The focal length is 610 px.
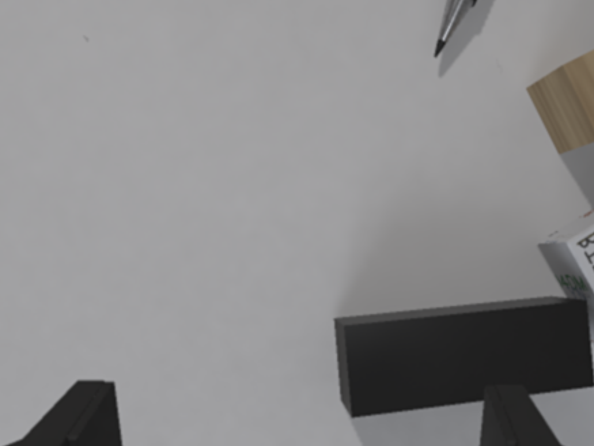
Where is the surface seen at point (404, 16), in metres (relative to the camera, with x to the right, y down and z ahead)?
(0.042, -0.080, 0.236)

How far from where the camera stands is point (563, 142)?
22.9 centimetres

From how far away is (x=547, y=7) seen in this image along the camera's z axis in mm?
240

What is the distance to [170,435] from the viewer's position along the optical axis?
0.22 metres

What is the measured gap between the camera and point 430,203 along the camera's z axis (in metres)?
0.23

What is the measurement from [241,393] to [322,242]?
6.2 cm

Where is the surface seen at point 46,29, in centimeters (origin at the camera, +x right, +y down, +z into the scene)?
(-8.8, -6.9, 22.6)

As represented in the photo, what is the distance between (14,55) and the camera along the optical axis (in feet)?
0.74

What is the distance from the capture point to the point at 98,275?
222mm

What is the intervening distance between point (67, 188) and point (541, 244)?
0.578ft

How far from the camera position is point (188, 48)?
22.9cm

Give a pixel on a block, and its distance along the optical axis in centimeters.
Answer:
[461,354], 20.3 centimeters

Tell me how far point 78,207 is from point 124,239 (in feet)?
0.06

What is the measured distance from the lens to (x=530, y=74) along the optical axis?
238 mm

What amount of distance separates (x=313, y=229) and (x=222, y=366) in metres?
0.06
